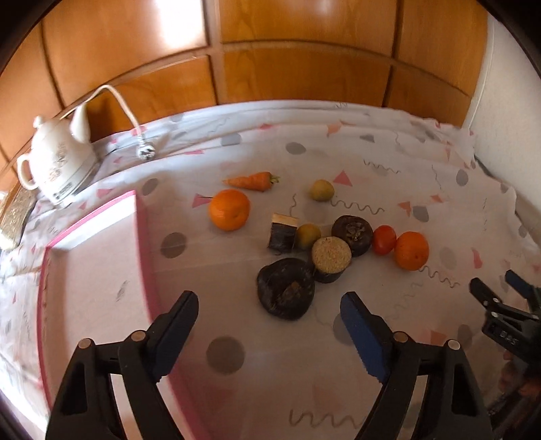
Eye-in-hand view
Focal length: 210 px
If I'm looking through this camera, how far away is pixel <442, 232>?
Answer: Roughly 20.5 cm
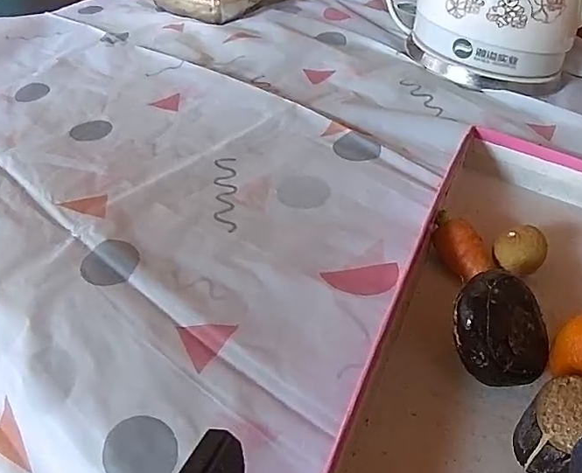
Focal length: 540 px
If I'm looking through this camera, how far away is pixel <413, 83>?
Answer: Roughly 41.5 cm
